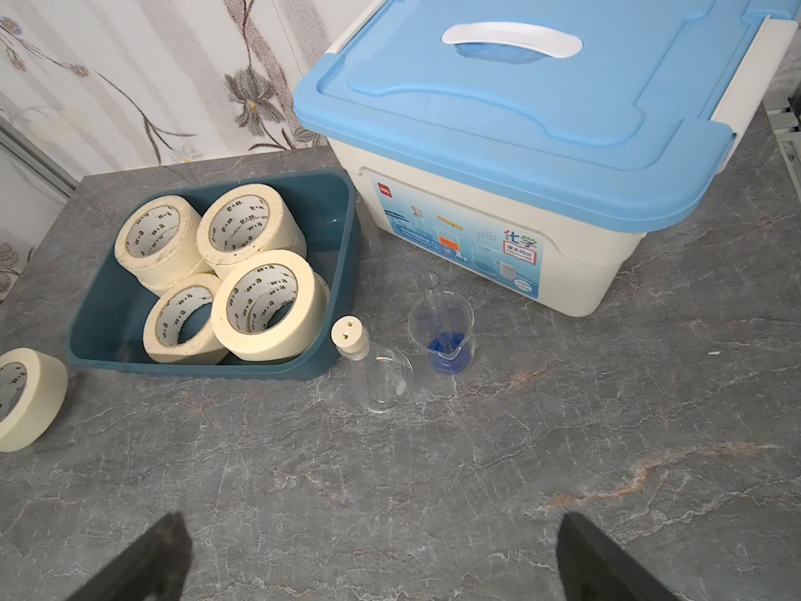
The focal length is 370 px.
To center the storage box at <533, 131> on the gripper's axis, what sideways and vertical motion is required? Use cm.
10.7 centimeters to the right, then 8.2 centimeters up.
